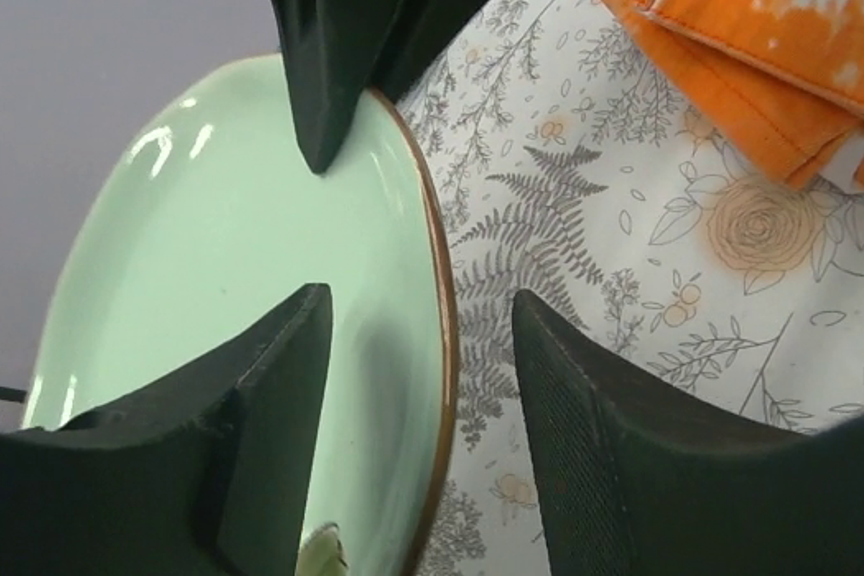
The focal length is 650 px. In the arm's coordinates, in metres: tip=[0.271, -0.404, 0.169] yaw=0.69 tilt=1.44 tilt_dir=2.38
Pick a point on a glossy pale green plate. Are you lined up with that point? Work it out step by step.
Glossy pale green plate: at (211, 221)
Where the gripper would land, going straight down: (417, 301)
Offset right in the image: about -0.082 m
Offset up in the image: about 0.047 m
Image right, in the arm's axes = (cos(yaw), sin(yaw)) = (cos(0.69), sin(0.69)) = (0.771, 0.637)
Image up, in the arm's axes = (-sin(yaw), cos(yaw)) = (-0.637, 0.771)
Move = offset right * image right + offset up * image up = -0.082 * (0.771, 0.637) + 0.047 * (-0.637, 0.771) = (-0.093, -0.016) m
Target = tip + move = (0.271, -0.404) + (-0.093, -0.016) = (0.178, -0.420) m
Distance to move = sqrt((-0.093)^2 + (-0.016)^2) = 0.094 m
Lined up (within 0.02 m)? 0.094 >= 0.02, so no
